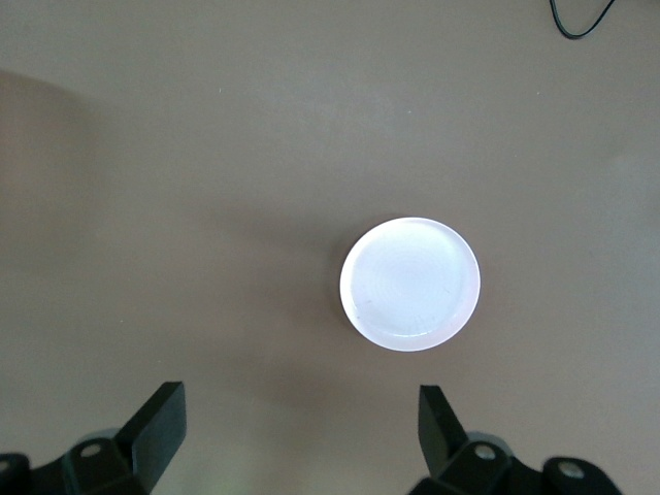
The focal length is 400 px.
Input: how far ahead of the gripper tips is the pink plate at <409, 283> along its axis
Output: 37.7 centimeters
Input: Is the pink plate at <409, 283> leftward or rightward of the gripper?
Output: right
